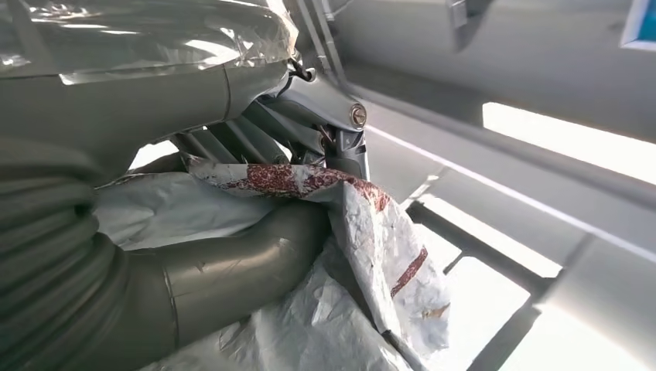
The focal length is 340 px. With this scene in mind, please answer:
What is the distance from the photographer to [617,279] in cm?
212.7

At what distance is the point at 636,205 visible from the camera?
2.196 meters

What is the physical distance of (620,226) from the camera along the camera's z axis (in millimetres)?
2166

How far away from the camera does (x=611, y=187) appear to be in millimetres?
2329

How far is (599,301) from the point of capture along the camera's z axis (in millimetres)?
2103

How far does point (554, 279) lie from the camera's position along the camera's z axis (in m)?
2.290

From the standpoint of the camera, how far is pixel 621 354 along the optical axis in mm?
1906

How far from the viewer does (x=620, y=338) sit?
195.1 centimetres
